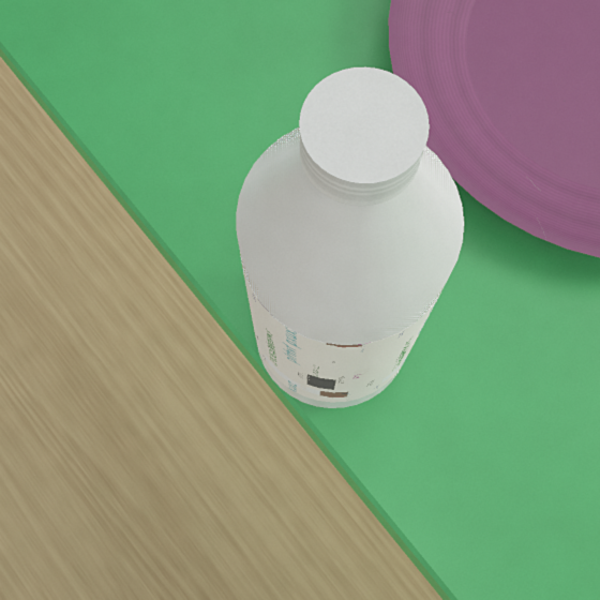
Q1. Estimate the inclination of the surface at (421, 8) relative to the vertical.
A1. 69 degrees.

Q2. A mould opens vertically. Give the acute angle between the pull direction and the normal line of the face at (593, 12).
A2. 0 degrees.

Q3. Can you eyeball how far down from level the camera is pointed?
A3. 73 degrees.

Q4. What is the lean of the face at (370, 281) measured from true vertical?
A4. 29 degrees.

